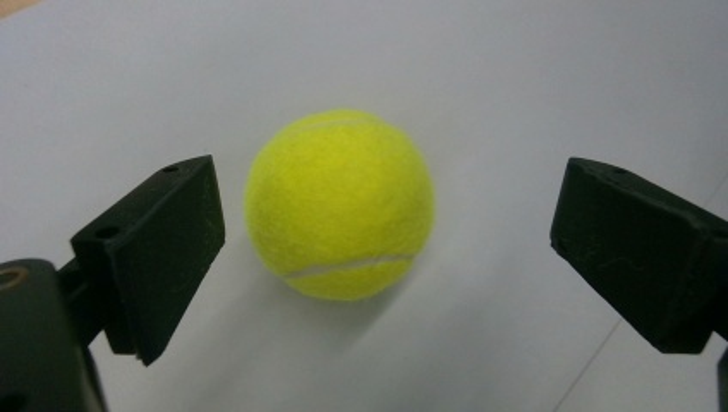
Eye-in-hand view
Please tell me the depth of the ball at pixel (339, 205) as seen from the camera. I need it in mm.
approximately 104 mm
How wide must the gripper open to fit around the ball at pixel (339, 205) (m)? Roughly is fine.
approximately 0.06 m
